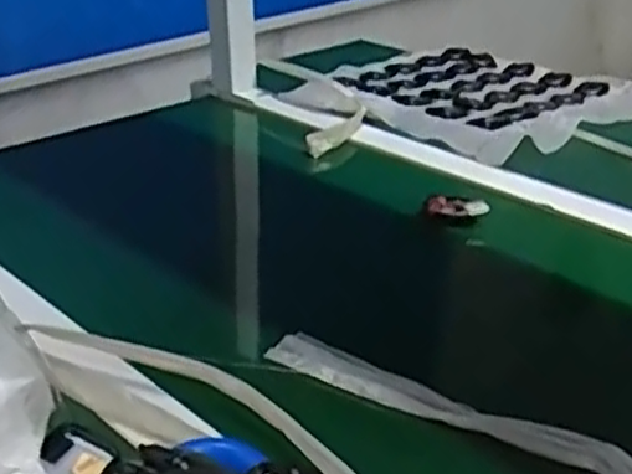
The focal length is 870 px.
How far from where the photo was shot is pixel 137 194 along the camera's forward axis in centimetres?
108.0

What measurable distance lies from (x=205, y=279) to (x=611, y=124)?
0.55m

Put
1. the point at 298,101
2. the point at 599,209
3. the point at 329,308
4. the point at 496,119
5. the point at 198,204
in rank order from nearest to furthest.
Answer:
the point at 599,209 < the point at 496,119 < the point at 298,101 < the point at 198,204 < the point at 329,308

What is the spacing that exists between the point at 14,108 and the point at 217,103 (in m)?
0.65

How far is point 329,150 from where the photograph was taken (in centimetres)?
88.3

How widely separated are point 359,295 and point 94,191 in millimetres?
420

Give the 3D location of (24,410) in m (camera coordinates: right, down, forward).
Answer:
(-0.133, 0.079, 0.393)

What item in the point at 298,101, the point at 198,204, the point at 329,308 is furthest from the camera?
the point at 329,308

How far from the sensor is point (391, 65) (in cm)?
106.4

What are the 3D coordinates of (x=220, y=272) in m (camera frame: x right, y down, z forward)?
(-0.126, 0.047, 1.140)

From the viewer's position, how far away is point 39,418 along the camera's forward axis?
398 mm

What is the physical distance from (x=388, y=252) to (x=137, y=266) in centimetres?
34.9

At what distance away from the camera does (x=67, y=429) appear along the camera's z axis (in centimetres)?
42.8

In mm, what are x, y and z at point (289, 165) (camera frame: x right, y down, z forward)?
(-32, -88, 1063)

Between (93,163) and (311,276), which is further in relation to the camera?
(311,276)

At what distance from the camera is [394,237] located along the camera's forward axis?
3.977 feet

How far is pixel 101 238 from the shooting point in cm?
107.5

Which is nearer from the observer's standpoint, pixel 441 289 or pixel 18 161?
pixel 18 161

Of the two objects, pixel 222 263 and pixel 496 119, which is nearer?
pixel 496 119

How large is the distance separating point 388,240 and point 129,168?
373 mm

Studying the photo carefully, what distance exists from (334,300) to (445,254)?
173mm

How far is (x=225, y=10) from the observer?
939mm

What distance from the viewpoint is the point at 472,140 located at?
2.821ft
